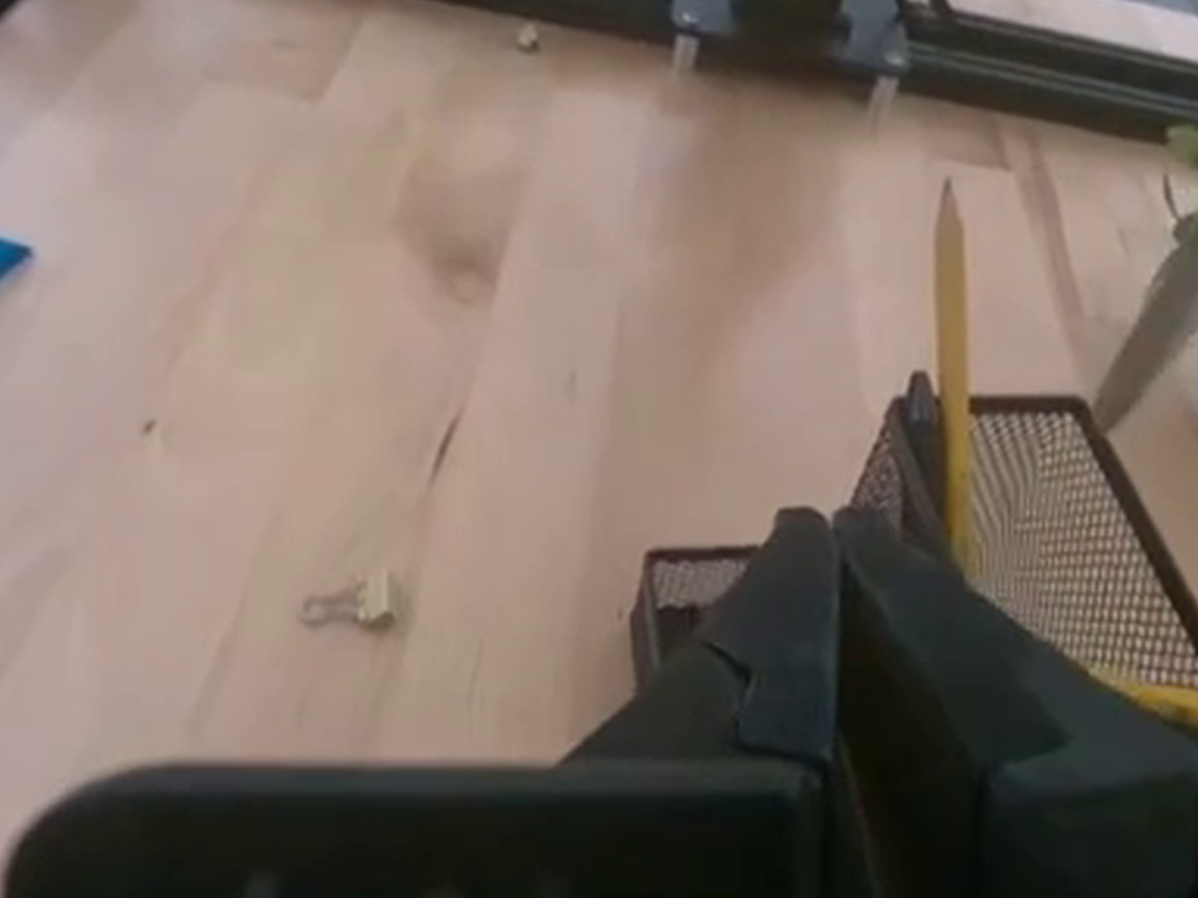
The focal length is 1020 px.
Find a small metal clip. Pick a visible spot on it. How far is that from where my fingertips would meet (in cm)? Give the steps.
Where the fingertips would meet: at (838, 575), depth ~ 10.9 cm
Small metal clip: at (360, 603), depth ~ 28.1 cm
Forward = object depth - fingertip depth = 28.1 - 10.9 = 17.2 cm
Right of the fingertips ~ -11.6 cm
Down from the fingertips ~ 3.7 cm
Straight-line distance = sqrt(forward**2 + right**2 + down**2) = sqrt(17.2**2 + (-11.6)**2 + 3.7**2) = 21.1 cm
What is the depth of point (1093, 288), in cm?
45.9
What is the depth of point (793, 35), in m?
0.51
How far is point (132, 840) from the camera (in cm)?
3.4
